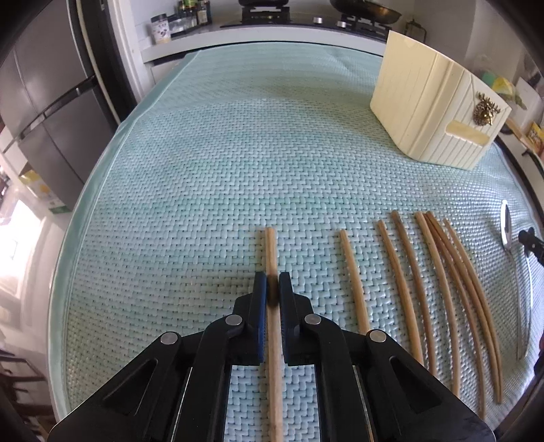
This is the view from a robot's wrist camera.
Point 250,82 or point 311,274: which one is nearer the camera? point 311,274
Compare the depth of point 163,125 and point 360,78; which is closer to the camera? point 163,125
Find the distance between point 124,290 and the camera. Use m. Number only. 0.12
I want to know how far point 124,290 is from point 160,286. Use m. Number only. 0.03
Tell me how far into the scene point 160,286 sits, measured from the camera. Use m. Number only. 0.12
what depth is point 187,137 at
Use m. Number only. 0.20
